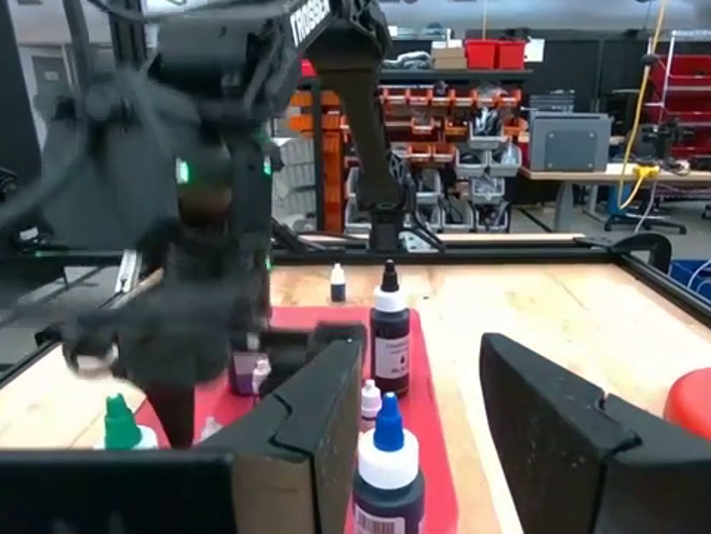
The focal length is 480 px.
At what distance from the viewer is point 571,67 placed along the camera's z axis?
319.0cm

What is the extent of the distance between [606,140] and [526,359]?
2171 mm

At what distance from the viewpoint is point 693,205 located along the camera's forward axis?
3.453 m

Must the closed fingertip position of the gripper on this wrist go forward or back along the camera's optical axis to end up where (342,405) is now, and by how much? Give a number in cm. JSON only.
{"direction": "back", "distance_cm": 3.3}

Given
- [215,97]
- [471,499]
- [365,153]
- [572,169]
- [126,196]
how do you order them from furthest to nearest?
[572,169] > [365,153] > [471,499] > [215,97] > [126,196]

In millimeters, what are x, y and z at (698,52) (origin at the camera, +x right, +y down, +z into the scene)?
(2356, -1470, 3171)

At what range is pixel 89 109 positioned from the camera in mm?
199

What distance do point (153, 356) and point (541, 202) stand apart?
2.538m

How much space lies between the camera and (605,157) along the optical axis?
76.94 inches

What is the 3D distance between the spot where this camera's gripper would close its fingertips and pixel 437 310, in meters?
0.488

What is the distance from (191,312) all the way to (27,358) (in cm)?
37.5

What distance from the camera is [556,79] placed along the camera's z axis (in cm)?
322.1

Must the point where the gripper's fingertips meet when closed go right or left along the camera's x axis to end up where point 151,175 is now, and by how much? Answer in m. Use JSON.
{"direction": "left", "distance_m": 0.098}

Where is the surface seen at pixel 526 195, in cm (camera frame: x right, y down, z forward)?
(82.2, -34.4, 226.6)

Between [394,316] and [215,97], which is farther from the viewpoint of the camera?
[394,316]

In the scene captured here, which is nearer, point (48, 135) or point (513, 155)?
point (48, 135)

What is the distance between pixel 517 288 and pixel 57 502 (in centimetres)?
65.9

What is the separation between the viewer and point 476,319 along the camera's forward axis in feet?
1.844

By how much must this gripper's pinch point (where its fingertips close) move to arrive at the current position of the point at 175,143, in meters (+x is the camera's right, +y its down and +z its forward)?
(-0.094, -0.073, 0.105)

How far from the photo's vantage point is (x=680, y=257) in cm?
257.0

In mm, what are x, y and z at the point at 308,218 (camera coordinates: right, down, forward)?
(-224, -235, 2358)

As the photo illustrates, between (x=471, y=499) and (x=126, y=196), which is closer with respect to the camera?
(x=126, y=196)

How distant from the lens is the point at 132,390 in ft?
1.445

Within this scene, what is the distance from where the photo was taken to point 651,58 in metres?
2.711

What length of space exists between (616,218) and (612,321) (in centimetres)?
271.7

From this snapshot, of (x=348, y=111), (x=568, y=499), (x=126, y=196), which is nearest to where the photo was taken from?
(x=568, y=499)

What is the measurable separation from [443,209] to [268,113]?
6.511ft
